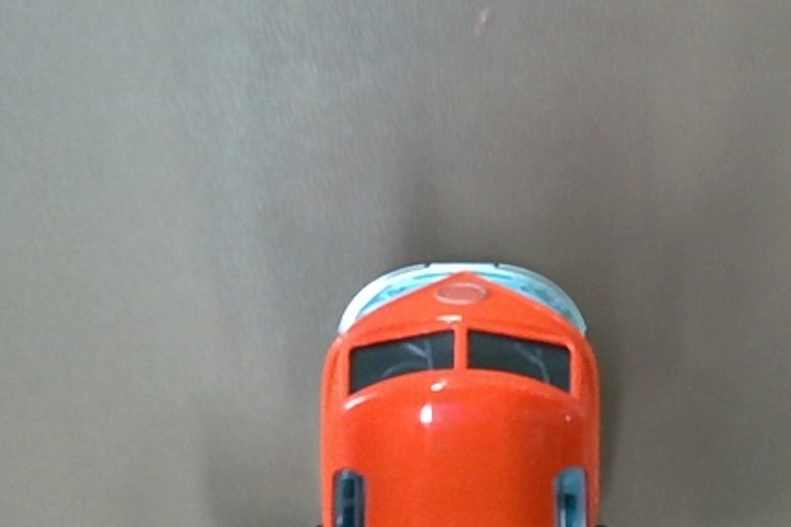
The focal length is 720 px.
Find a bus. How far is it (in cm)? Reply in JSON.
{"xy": [458, 382], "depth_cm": 11.0}
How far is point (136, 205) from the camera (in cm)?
15.0
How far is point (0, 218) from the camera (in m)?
0.148
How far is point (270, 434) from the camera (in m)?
0.160
